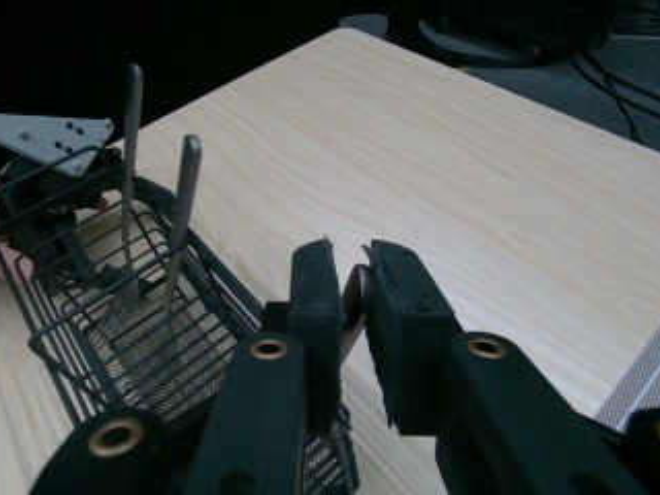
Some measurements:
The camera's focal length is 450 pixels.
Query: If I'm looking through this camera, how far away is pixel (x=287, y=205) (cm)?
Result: About 40.9 centimetres
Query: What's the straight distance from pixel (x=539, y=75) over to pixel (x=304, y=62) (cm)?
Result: About 129.5 centimetres
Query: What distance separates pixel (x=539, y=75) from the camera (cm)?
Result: About 156.2 centimetres
